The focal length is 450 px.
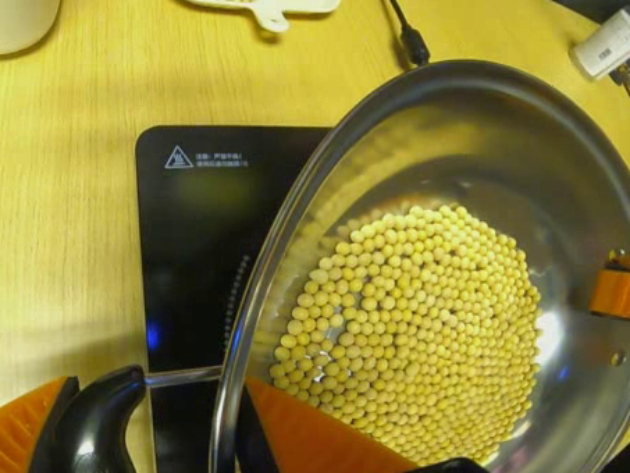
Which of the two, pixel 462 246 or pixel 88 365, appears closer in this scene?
pixel 88 365

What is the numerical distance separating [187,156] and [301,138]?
61 mm

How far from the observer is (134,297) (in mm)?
215

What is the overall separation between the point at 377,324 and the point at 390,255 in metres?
0.039

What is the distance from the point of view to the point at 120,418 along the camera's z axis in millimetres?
109

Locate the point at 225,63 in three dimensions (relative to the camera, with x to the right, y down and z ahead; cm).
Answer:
(-5.5, -13.5, 28.1)

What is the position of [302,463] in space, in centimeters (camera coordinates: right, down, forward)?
(0.2, 6.0, 9.4)

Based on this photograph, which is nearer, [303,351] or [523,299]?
[303,351]

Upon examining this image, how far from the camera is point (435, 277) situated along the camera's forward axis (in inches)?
9.16

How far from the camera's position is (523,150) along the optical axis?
216mm

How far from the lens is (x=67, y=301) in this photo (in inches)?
7.83

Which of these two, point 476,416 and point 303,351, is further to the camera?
point 476,416

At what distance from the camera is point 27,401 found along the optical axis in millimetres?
105

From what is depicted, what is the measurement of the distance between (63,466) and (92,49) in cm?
27.5

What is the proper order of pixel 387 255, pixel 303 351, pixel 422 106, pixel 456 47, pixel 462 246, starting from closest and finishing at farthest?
pixel 422 106 → pixel 303 351 → pixel 387 255 → pixel 462 246 → pixel 456 47

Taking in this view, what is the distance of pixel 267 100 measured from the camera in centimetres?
28.6

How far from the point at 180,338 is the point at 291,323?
4.9 centimetres

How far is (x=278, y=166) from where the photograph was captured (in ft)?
0.713

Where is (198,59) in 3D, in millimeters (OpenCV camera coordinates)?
(-73, -137, 273)

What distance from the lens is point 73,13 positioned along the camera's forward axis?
243 millimetres

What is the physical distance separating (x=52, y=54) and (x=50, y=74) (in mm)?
19

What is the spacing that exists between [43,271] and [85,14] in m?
0.211

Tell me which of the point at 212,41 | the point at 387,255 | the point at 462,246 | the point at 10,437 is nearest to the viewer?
the point at 10,437
